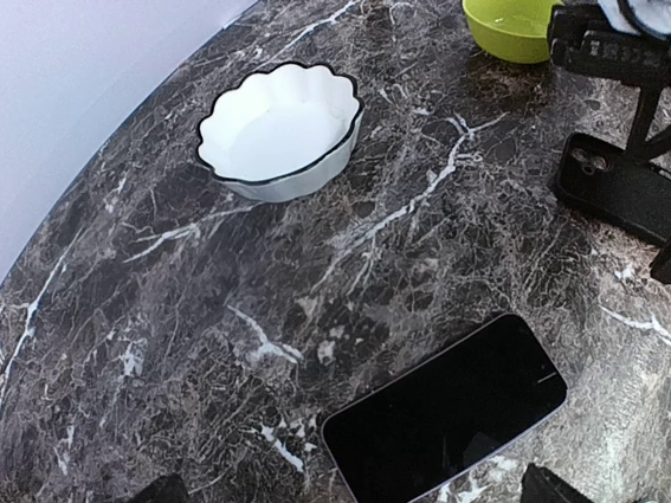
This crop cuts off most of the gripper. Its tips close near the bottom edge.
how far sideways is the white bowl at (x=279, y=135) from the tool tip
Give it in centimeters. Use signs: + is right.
-6.2

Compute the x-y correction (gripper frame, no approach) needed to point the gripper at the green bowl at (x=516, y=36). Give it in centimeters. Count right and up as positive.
(14.6, 17.0)

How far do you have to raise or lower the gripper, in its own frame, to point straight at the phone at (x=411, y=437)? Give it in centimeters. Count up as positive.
-8.7

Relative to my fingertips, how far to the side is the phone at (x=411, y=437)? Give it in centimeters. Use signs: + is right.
3.6

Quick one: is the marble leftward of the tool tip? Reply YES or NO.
YES.

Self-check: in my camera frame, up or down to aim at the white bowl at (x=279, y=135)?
up

